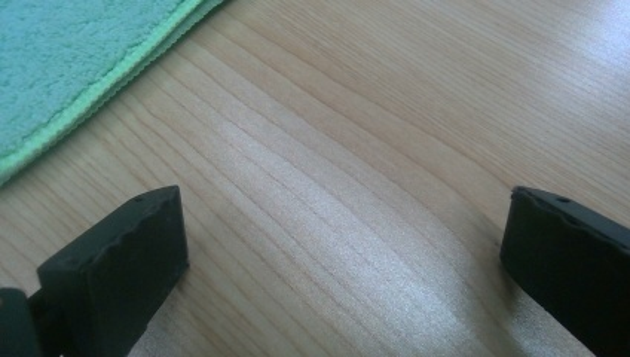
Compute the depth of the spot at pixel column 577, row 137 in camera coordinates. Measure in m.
0.115
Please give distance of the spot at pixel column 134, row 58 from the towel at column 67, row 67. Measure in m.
0.027
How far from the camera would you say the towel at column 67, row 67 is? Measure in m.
0.127
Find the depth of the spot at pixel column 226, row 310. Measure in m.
0.090
